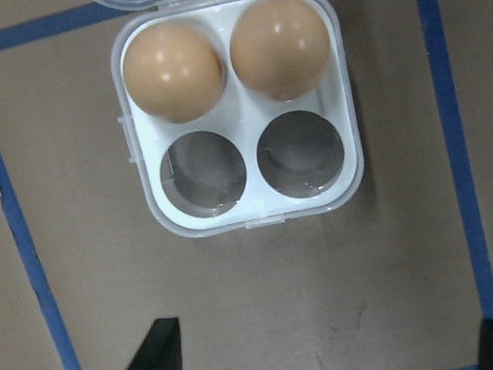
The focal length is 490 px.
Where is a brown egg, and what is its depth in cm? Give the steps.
Position in the image: (279, 48)
Endpoints: (235, 28), (326, 64)
Size in pixels = √((326 − 235)² + (64 − 28)²) = 98 px
Actual size ≈ 4.0 cm
Distance from the camera = focal length × actual size / size in pixels = 490 × 4.0 / 98 = 20.0 cm
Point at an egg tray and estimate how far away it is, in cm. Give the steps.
Position in the image: (260, 161)
Endpoints: (125, 131), (350, 88)
Size in pixels = √((350 − 125)² + (131 − 88)²) = 229 px
Actual size ≈ 10.4 cm
Distance from the camera = focal length × actual size / size in pixels = 490 × 10.4 / 229 = 22.3 cm
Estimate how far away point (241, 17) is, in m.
0.202
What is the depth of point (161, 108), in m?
0.200
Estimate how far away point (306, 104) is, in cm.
22.1
